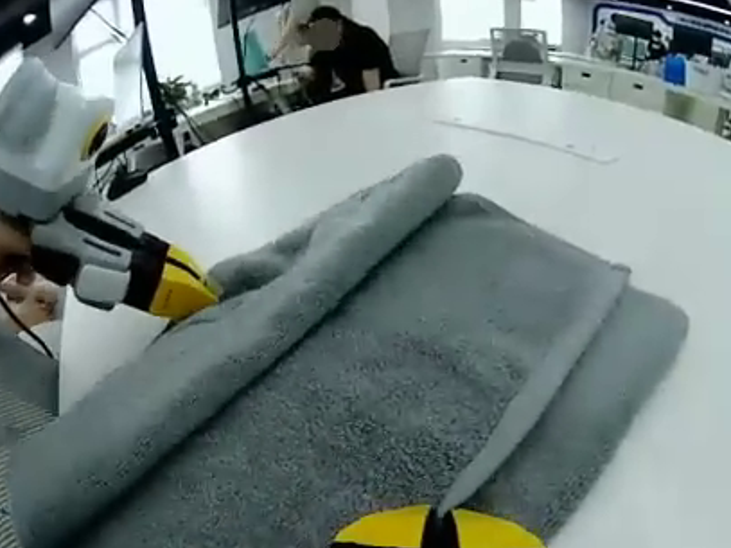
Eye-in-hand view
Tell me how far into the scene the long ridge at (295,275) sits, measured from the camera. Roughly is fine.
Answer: Roughly 0.21m.
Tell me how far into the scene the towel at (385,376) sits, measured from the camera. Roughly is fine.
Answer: Roughly 0.16m.
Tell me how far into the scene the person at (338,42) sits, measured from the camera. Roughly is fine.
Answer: Roughly 1.96m.
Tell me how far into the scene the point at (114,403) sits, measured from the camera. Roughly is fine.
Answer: Roughly 0.15m.
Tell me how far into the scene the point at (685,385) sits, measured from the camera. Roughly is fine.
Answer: Roughly 0.13m.
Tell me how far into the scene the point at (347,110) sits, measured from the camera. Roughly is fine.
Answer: Roughly 0.80m.
